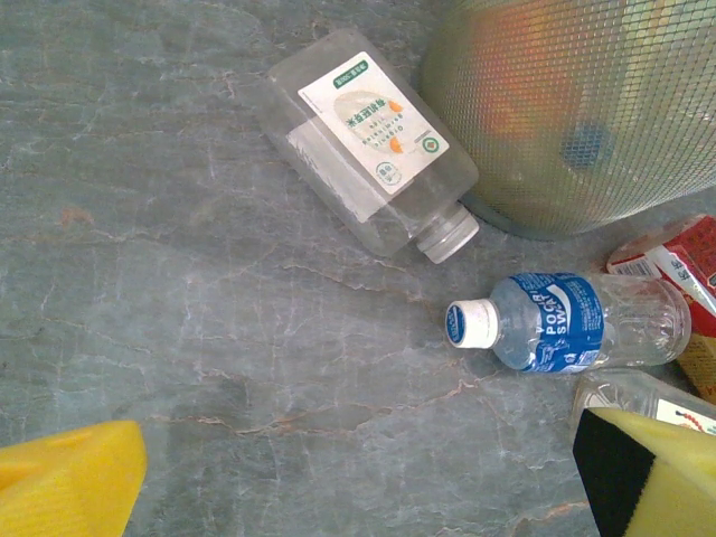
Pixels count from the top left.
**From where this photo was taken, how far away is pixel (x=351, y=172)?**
270 millimeters

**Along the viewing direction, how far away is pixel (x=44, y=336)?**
246 millimeters

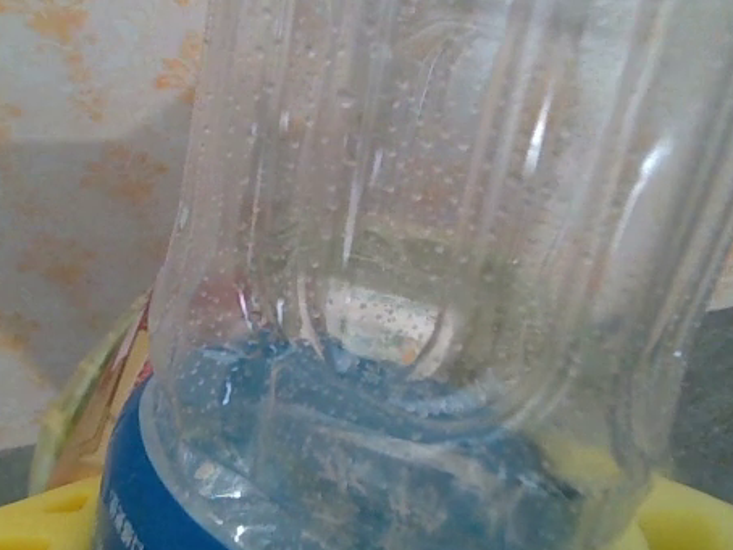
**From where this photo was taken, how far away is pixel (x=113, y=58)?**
359 millimeters

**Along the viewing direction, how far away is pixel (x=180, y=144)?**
409 millimeters

